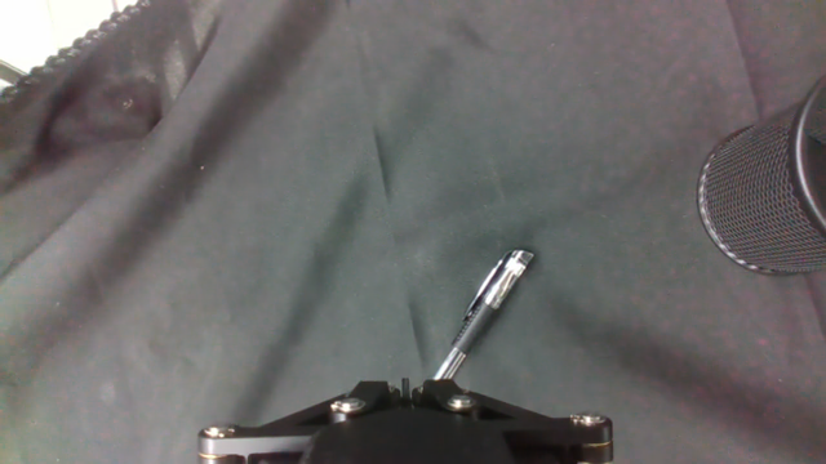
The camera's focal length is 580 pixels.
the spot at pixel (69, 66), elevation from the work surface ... 5.3 centimetres
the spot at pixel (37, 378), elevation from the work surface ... 0.0 centimetres
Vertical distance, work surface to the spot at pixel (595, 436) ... 20.0 centimetres
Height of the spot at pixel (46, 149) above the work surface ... 1.9 centimetres
